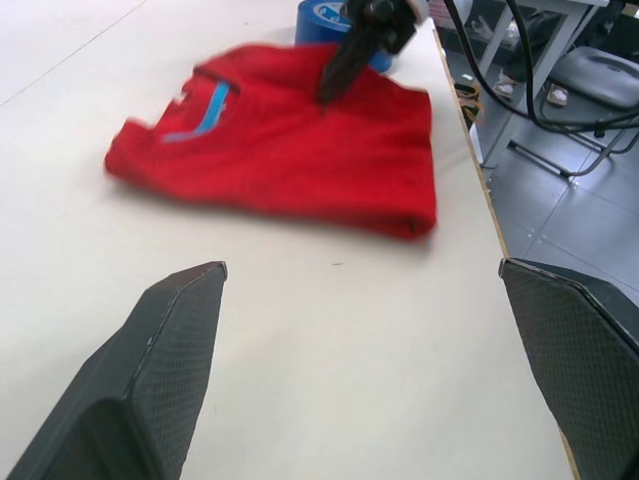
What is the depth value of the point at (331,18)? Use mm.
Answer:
about 368 mm
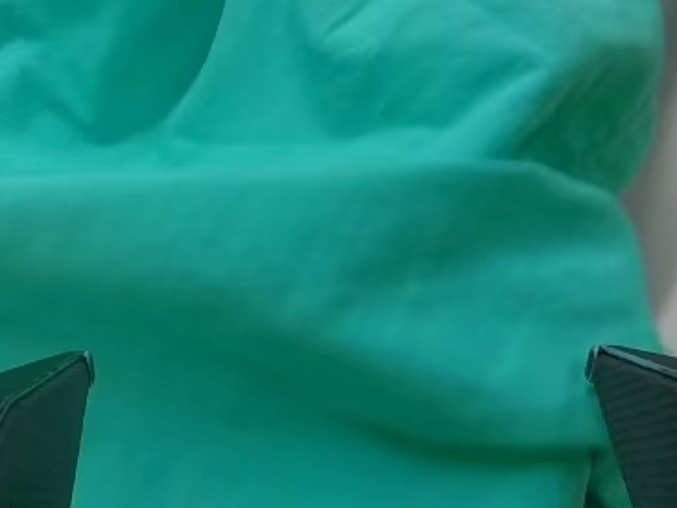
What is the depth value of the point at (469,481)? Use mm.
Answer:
about 106 mm
